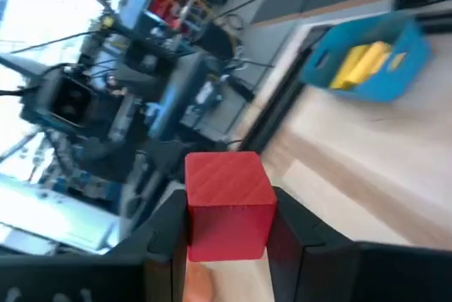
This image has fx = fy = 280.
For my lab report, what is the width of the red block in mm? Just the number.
27

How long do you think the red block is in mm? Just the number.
40

